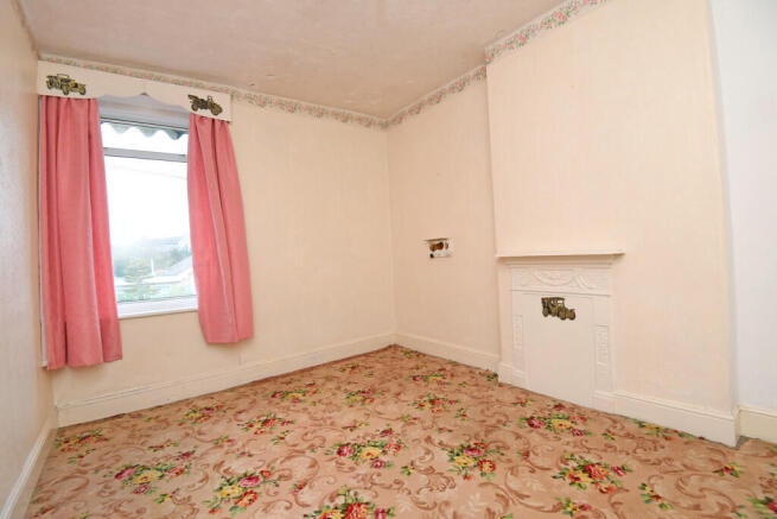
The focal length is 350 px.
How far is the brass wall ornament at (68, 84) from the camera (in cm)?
232.7
